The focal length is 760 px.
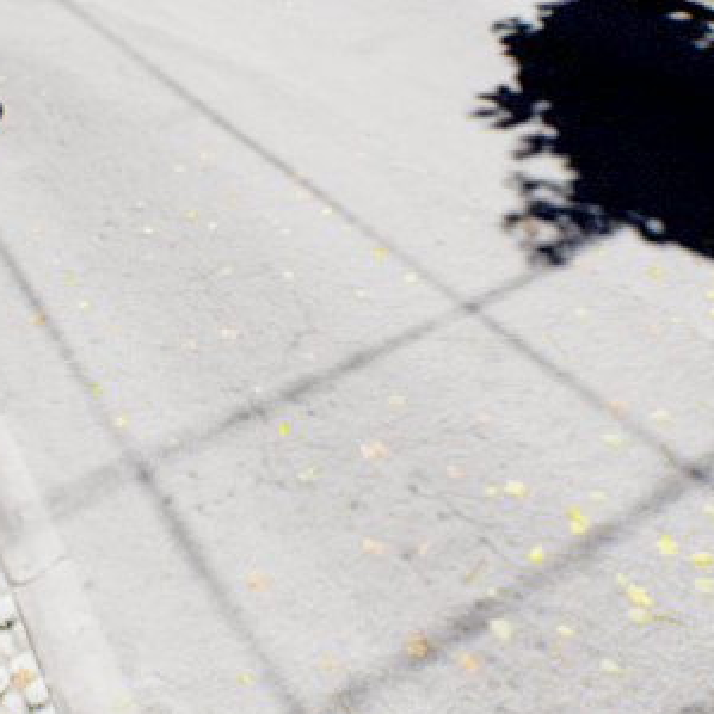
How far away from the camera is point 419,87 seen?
8355mm

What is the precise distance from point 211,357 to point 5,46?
6.73 meters

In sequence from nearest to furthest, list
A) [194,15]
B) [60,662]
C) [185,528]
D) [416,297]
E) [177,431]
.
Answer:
[60,662] < [185,528] < [177,431] < [416,297] < [194,15]

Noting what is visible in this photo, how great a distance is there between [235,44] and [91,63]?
1806 millimetres

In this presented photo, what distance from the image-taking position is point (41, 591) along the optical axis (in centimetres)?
412

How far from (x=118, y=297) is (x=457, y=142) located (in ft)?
11.9

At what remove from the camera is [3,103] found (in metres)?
8.23

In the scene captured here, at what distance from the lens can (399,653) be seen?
4067 mm

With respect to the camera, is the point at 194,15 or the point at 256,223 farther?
the point at 194,15

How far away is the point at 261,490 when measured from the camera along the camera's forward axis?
4.68 m

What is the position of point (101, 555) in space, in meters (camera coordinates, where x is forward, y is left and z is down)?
(4.30, 1.50, 1.16)

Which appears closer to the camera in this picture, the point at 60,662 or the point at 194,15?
the point at 60,662

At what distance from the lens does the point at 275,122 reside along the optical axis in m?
7.86

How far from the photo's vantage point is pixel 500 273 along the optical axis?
20.3ft

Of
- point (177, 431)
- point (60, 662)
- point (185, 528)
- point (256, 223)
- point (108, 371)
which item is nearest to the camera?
point (60, 662)

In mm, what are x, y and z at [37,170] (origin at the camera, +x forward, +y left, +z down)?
(7246, 3260, -1905)

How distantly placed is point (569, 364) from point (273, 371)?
198cm

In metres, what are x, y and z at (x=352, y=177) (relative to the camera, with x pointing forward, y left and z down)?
(7.12, 0.09, -1.66)

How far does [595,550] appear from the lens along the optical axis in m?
4.56

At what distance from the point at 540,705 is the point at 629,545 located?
108 cm

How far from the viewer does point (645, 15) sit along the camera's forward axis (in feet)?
31.2

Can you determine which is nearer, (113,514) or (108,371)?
(113,514)

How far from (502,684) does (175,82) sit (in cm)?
716
